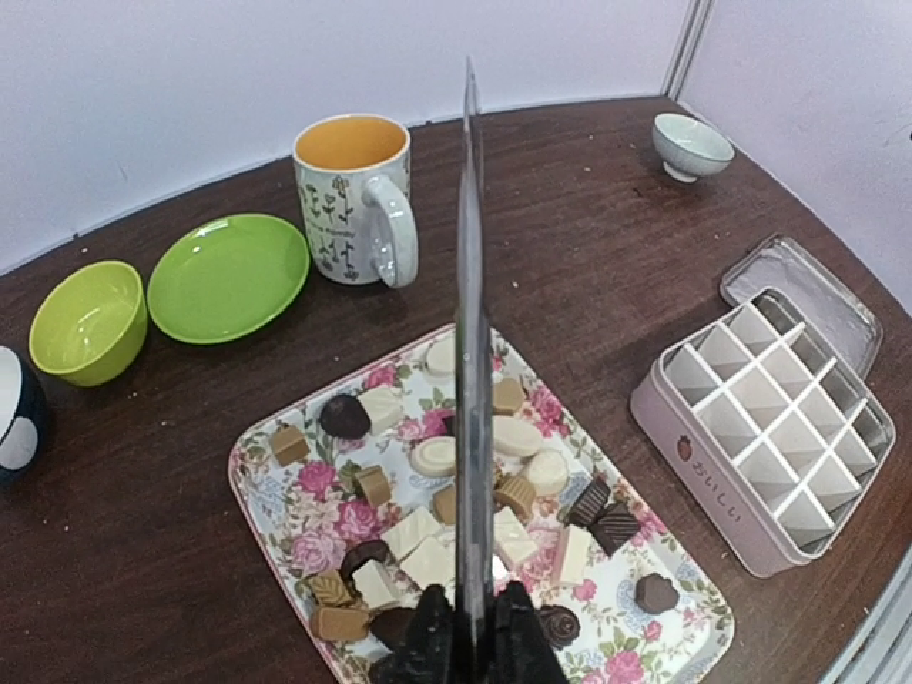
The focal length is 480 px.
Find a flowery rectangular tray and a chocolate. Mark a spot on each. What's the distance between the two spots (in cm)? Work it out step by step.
Flowery rectangular tray: at (305, 513), depth ≈ 28.1 cm
Chocolate: at (344, 416), depth ≈ 30.3 cm
Difference in the image plane ≈ 6.4 cm
Depth difference = 30.3 − 28.1 = 2.2 cm
Total distance = √(difference in the image plane² + depth difference²) = √(6.4² + 2.2²) = 6.8 cm
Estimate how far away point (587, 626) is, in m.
0.25
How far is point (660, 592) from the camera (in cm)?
25.4
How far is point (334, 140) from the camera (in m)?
0.35
